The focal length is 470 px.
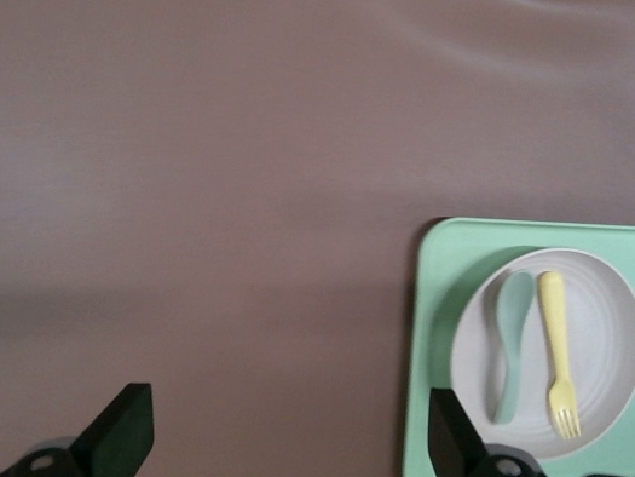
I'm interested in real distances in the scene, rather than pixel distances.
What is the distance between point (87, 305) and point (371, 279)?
0.229m

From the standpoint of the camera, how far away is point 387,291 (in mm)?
409

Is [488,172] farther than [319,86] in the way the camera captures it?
Yes

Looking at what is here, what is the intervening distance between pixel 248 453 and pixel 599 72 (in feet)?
1.532

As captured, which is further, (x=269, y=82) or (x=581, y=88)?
(x=581, y=88)

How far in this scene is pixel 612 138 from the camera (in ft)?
1.444

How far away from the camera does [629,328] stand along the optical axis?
16.99 inches

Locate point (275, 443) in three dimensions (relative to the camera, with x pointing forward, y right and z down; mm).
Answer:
(400, -36, 175)

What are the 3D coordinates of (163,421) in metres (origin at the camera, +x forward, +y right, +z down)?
(0.380, -0.125, 0.149)

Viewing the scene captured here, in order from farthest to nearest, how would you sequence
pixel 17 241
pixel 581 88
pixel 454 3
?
pixel 581 88 → pixel 454 3 → pixel 17 241

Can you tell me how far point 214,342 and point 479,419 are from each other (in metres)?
0.249

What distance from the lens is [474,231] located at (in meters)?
0.415

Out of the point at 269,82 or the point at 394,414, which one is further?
the point at 394,414

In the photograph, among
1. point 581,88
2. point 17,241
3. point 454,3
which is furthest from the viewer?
point 581,88

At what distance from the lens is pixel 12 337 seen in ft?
1.157

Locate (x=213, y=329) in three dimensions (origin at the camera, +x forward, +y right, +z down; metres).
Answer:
(0.382, -0.085, 0.074)

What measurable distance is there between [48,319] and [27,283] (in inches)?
1.22

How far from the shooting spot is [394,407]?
41.9 centimetres

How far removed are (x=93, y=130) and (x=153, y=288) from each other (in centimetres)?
12.8

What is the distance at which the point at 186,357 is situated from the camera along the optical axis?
1.246 feet

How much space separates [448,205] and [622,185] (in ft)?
0.603

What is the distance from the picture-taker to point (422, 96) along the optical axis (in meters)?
0.400

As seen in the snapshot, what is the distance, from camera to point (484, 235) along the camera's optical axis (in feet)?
1.368
